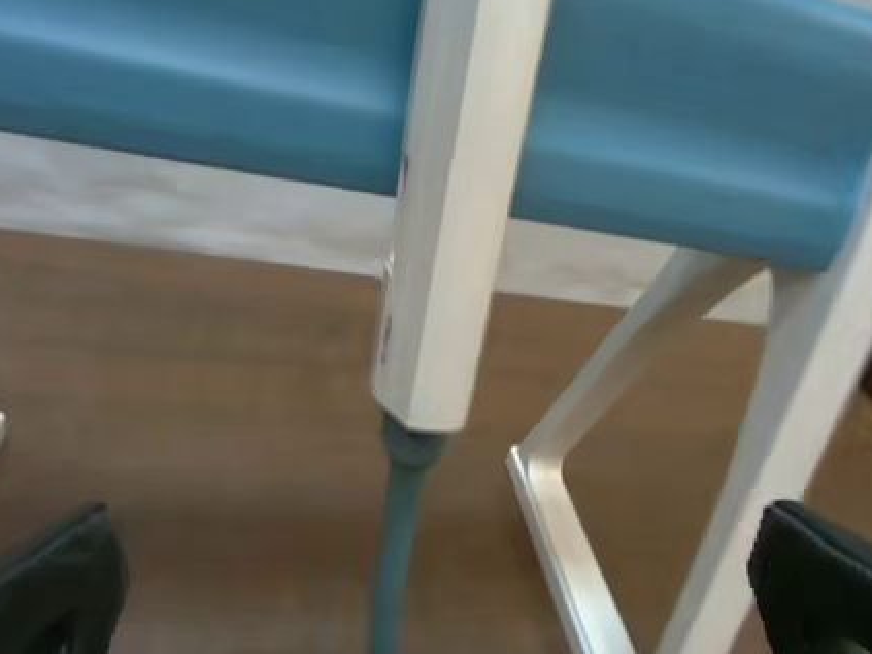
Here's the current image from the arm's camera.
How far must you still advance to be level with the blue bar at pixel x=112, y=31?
About 0.078 metres.
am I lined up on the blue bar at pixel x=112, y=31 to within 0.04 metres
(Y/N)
N.
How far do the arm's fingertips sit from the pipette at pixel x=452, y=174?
About 0.064 metres.
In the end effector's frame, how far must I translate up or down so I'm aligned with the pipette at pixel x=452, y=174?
0.034 metres up.
